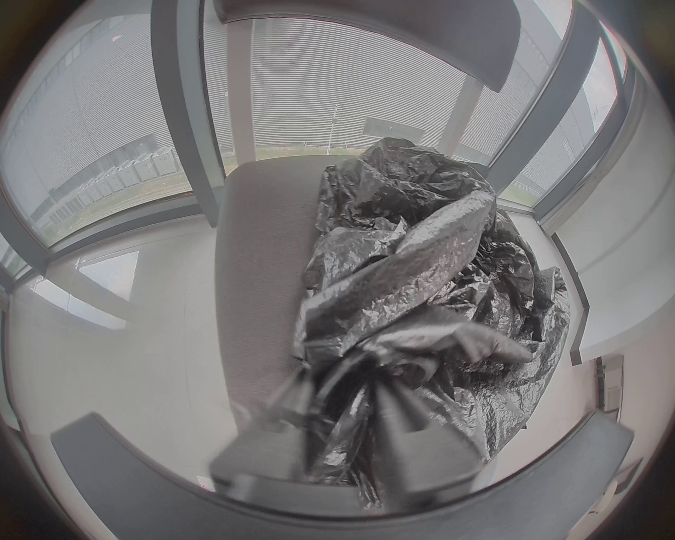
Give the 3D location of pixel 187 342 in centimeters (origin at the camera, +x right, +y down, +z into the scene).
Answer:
(-45.0, 21.7, 43.2)

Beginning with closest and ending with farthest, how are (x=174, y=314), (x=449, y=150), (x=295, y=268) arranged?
(x=295, y=268) → (x=449, y=150) → (x=174, y=314)

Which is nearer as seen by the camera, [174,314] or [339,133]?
[174,314]

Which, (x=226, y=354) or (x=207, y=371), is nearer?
(x=226, y=354)

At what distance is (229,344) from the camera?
0.310ft

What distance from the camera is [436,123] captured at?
1.936 ft

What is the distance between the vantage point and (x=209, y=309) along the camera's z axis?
0.492 metres

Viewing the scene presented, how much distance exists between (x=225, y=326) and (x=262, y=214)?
9.0 cm

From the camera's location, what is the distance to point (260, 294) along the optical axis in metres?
0.108

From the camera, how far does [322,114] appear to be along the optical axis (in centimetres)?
50.4

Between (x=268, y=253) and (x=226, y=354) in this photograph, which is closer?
(x=226, y=354)

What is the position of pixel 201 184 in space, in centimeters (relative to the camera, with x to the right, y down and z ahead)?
(-41.6, -26.7, 44.7)

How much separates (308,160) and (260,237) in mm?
120

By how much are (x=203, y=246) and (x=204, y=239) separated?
0.121ft

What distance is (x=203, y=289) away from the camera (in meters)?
0.515

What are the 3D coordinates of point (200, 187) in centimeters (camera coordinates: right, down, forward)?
(-42.6, -26.0, 45.4)

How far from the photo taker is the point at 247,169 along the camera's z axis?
0.558 feet

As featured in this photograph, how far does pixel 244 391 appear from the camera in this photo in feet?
0.271

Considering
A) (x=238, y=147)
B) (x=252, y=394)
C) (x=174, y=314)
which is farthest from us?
(x=174, y=314)

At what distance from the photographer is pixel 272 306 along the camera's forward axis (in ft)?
0.346

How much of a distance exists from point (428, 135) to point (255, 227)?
2.962 feet

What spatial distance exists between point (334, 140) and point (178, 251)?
72.8 cm
